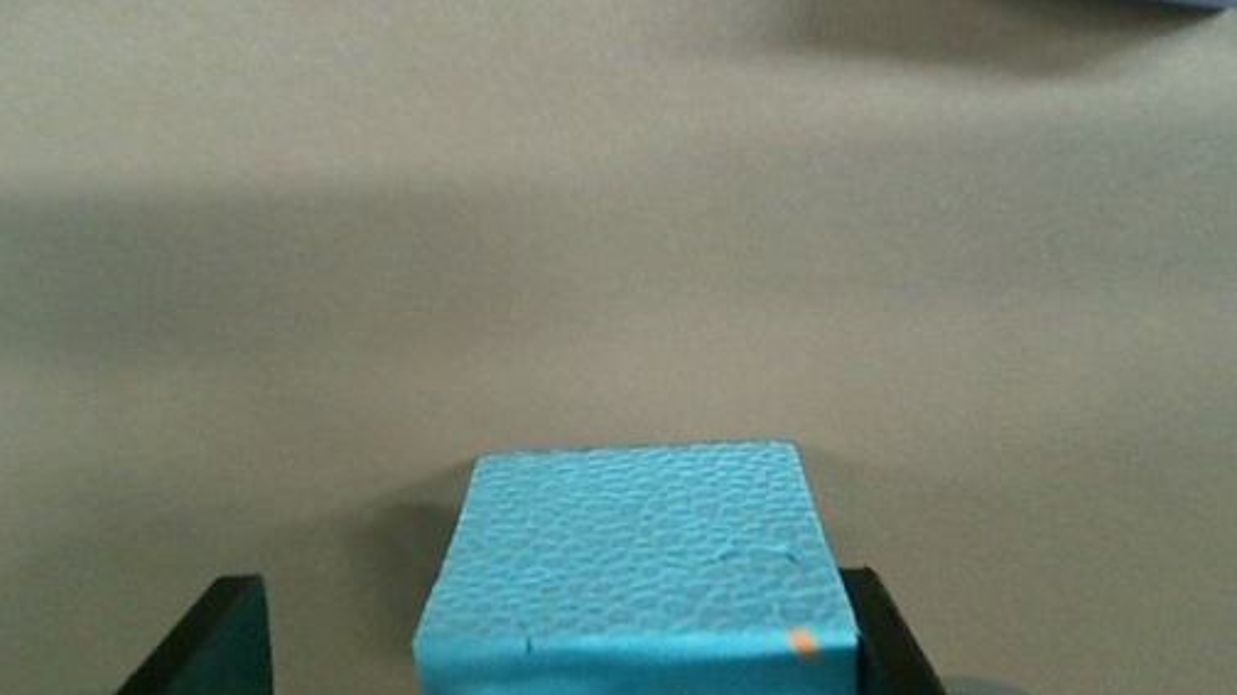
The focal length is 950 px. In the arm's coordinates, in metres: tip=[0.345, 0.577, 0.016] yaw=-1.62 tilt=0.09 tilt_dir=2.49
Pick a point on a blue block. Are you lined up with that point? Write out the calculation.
Blue block: pixel (639, 637)
Spot straight below the gripper: (551, 583)
Gap right in the picture ≈ 0.016 m
Gap up in the picture ≈ 0.017 m (measured in the arm's xy plane; from this camera angle, the point appears below the landing spot)
Picture right, in the arm's axes = (cos(yaw), sin(yaw)) = (cos(-1.62), sin(-1.62)) = (-0.049, -0.999)
Picture up, in the arm's axes = (-sin(yaw), cos(yaw)) = (0.999, -0.049)
Move = gap right · picture right + gap up · picture up = 0.016 · (-0.049, -0.999) + 0.017 · (0.999, -0.049) = (0.016, -0.017) m
Target = tip + move = (0.345, 0.577) + (0.016, -0.017) = (0.361, 0.560) m
Distance to move = √(0.016² + (-0.017)²) = 0.023 m
Lined up (within 0.02 m)? 0.023 ≥ 0.02, so no
